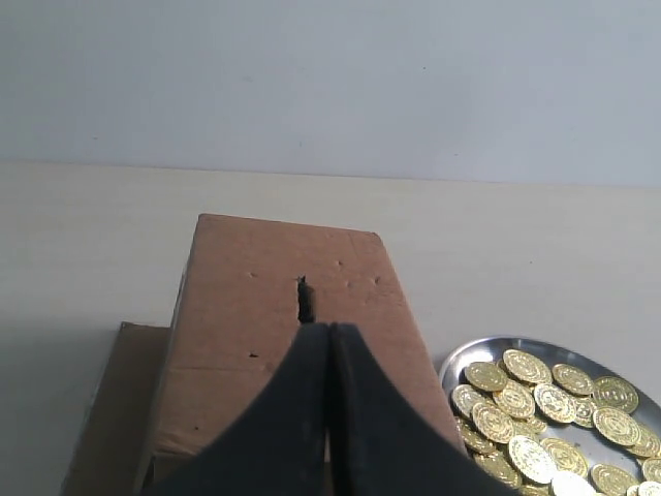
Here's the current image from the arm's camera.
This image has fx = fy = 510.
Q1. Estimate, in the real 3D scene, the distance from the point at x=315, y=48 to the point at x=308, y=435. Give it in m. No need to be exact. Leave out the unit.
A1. 0.59

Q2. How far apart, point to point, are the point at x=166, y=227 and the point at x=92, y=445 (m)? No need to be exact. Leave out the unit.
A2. 0.26

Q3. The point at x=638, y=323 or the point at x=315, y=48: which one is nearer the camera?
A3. point at x=638, y=323

